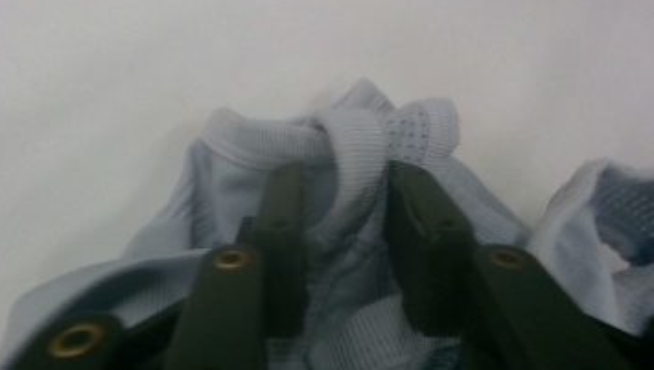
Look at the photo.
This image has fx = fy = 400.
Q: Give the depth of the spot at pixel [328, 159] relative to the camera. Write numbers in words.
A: twelve centimetres
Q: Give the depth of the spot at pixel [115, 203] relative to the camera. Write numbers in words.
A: fifteen centimetres
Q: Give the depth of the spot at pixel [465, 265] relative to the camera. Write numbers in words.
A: eight centimetres
